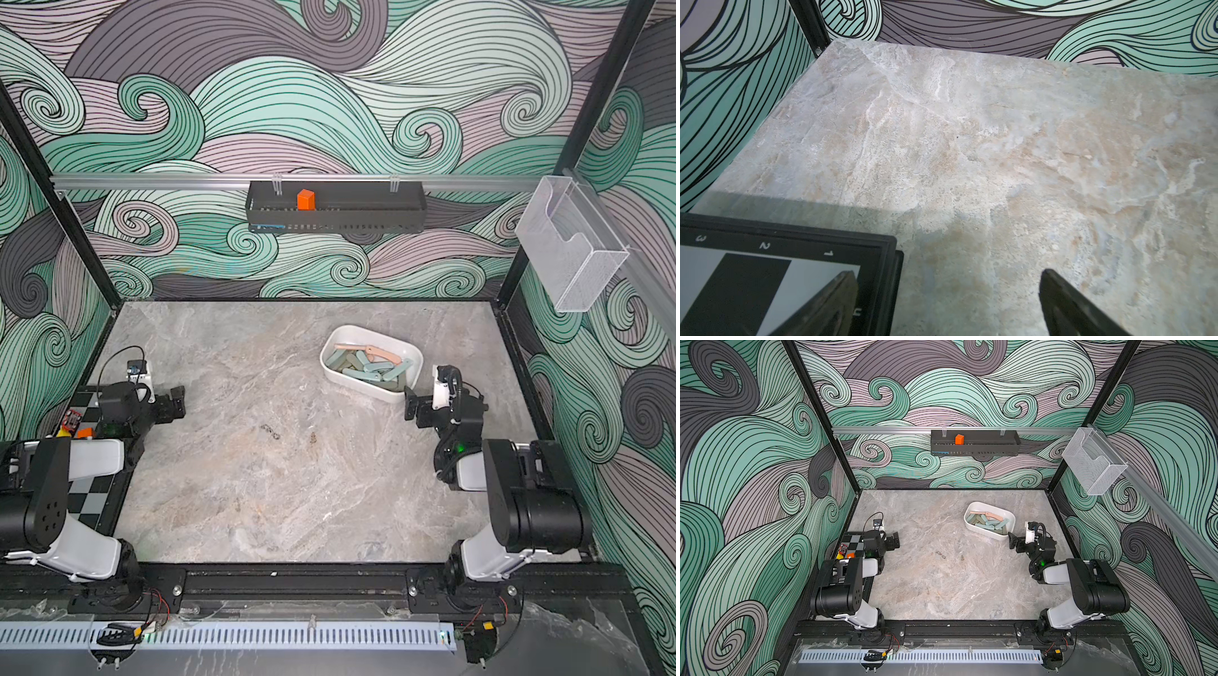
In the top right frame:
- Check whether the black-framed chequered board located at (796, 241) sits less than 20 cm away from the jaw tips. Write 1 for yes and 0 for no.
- 1
